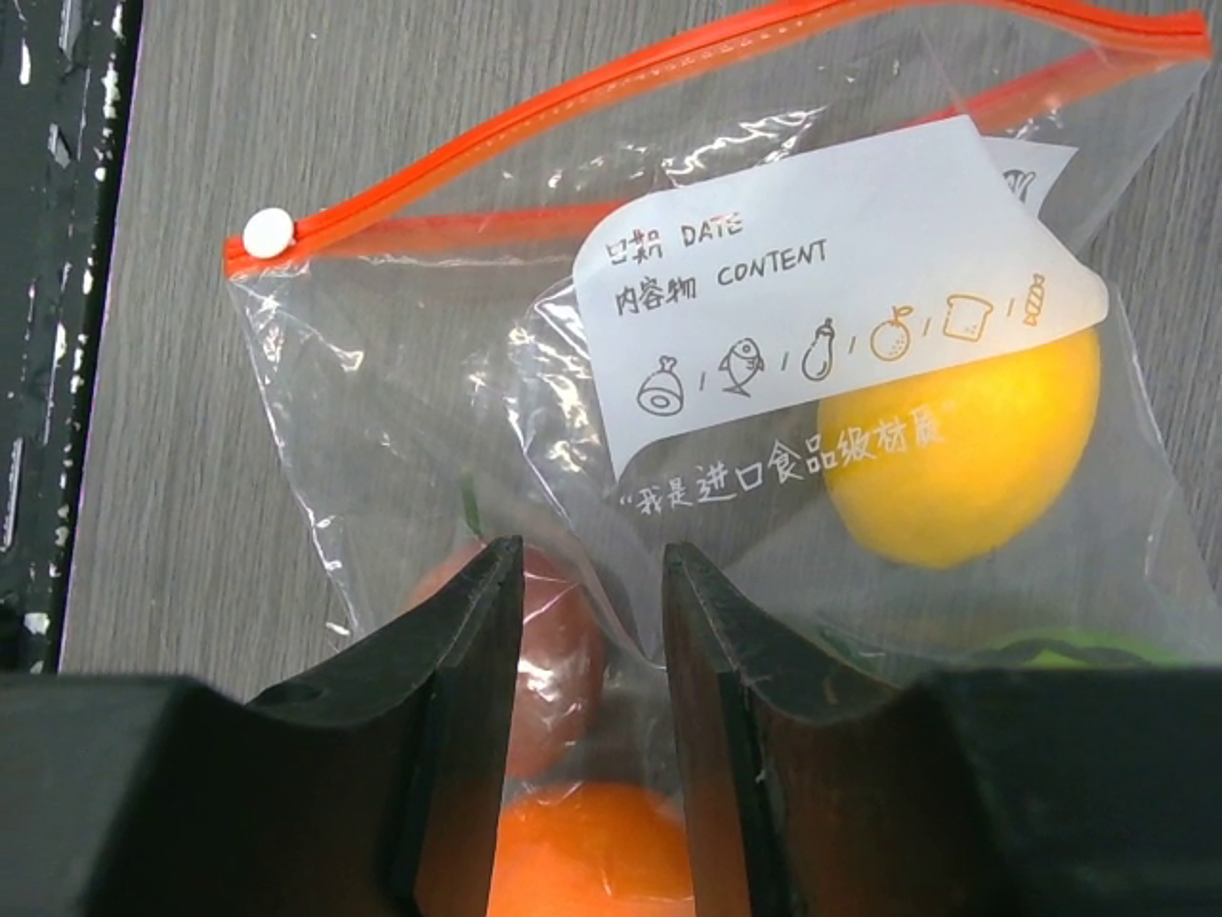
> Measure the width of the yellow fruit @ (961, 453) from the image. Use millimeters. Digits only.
65
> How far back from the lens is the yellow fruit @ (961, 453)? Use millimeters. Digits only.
175
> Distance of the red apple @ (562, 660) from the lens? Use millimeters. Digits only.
209
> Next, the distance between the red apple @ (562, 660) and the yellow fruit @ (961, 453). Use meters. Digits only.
0.116
